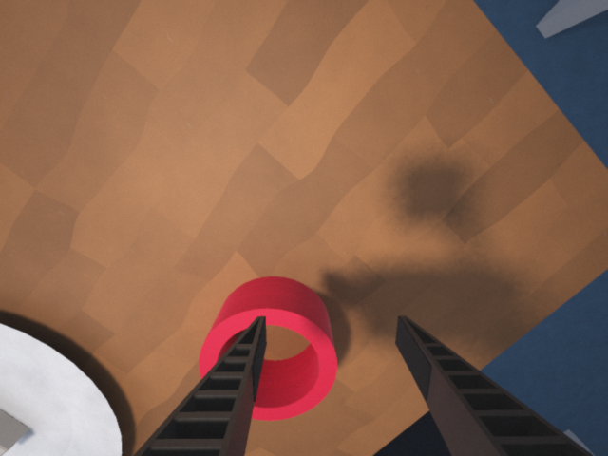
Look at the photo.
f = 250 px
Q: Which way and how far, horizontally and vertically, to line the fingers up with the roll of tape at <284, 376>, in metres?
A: 0.030 to the left, 0.104 down
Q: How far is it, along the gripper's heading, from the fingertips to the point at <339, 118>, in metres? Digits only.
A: 0.093
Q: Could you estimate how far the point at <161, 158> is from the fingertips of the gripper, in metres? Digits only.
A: 0.172
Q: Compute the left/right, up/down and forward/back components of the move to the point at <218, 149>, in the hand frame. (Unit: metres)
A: 0.077 to the left, 0.088 up, 0.092 forward
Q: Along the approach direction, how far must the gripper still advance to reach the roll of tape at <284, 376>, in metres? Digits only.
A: 0.081
